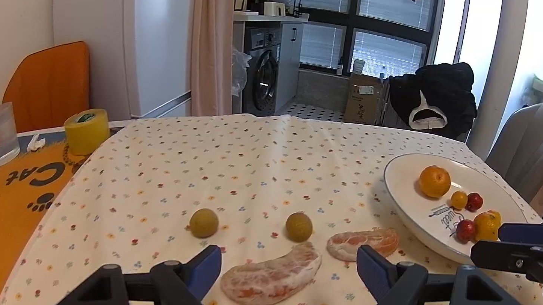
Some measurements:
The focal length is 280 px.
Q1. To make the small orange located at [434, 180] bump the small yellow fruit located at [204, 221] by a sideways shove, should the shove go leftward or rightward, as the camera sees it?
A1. Leftward

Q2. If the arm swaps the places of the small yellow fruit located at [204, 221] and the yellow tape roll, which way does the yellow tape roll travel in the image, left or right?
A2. Right

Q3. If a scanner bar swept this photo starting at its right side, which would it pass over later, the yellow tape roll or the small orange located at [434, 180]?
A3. The yellow tape roll

